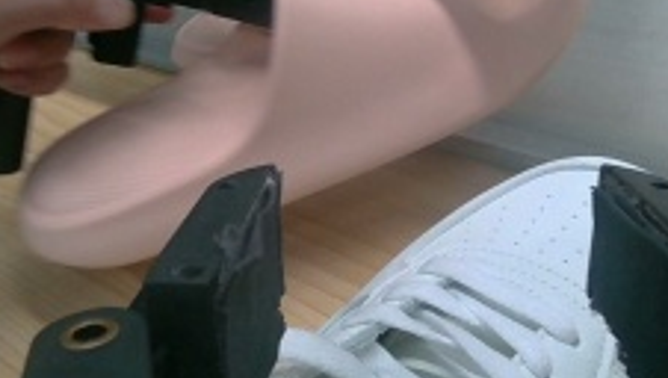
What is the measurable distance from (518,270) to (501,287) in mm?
11

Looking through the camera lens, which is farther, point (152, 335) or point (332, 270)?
point (332, 270)

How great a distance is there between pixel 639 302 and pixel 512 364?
6.0 cm

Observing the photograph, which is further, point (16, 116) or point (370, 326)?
point (16, 116)

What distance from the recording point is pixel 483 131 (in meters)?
0.323

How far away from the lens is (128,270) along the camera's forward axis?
1.005 feet

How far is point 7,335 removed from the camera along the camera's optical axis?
0.958 ft

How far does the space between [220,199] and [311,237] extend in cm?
20.1

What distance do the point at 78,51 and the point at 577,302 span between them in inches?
16.80

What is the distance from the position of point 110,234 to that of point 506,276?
164 mm

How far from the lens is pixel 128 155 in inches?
11.07

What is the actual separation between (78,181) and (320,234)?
0.345 feet

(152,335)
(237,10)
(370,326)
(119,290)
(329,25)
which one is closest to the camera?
(152,335)

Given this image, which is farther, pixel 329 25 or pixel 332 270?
pixel 332 270

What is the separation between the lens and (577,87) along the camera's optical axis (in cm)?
33.4

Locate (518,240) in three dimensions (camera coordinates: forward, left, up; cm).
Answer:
(19.2, -5.6, -1.6)

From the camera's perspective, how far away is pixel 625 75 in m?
0.333

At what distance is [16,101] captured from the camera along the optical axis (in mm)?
272

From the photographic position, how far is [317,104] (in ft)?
0.807

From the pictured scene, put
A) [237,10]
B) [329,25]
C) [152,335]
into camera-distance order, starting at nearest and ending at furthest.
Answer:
[152,335] < [329,25] < [237,10]

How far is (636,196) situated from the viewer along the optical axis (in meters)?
0.089

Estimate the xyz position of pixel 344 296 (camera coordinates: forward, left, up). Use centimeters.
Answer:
(26.9, -0.5, -4.5)

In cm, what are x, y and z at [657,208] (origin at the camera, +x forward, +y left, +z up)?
(8.5, -4.4, -0.3)
